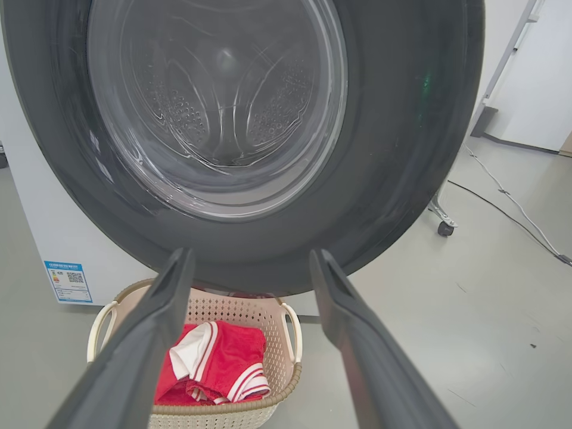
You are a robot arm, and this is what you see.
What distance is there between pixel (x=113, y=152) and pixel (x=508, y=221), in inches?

roughly 62.2 in

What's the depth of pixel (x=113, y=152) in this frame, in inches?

roughly 15.0 in

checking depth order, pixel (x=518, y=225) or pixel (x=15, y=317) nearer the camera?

pixel (x=15, y=317)

